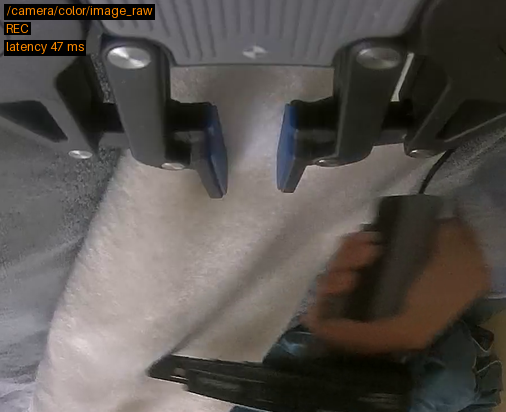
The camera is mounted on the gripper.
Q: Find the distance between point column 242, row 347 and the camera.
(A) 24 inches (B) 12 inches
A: B
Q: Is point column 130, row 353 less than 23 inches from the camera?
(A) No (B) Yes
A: B
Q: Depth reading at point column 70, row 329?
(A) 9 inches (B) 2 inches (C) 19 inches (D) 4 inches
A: A
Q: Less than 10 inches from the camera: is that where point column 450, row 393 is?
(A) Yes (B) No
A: B
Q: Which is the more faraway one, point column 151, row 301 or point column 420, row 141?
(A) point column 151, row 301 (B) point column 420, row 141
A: A
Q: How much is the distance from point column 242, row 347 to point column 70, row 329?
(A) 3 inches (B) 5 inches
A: B
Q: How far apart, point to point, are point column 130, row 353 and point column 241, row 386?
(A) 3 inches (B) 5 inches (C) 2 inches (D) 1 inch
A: A
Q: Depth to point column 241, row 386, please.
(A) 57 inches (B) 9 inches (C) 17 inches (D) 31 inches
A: B
